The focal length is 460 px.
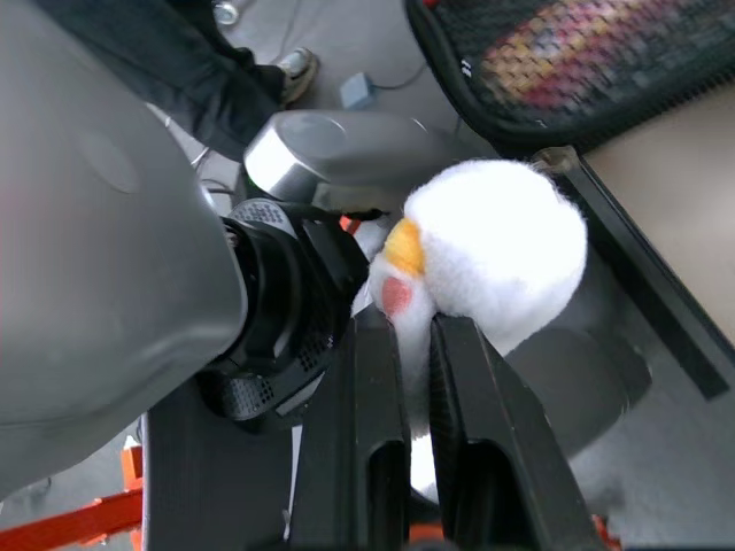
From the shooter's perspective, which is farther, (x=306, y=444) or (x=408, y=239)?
(x=408, y=239)

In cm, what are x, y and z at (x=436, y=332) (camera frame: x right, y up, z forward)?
(1.3, -0.9, 7.8)

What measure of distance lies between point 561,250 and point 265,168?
274 millimetres

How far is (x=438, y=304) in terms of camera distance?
3.35 inches

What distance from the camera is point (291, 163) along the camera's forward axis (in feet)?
1.050

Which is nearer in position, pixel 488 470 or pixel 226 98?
pixel 488 470

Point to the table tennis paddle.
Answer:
(563,52)

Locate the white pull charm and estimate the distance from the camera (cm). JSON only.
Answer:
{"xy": [494, 246], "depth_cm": 8.5}

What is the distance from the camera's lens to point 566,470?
2.44 inches

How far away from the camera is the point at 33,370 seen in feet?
0.337

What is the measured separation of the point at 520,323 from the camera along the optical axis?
0.088 m

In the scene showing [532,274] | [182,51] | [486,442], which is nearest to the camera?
[486,442]

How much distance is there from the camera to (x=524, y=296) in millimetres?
86

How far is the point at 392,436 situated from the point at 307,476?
0.012m

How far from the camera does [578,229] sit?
0.092 m

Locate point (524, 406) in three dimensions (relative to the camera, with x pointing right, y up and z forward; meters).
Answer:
(0.025, -0.020, 0.069)

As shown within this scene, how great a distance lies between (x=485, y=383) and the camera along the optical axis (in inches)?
2.74

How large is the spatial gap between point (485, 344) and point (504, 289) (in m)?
0.014
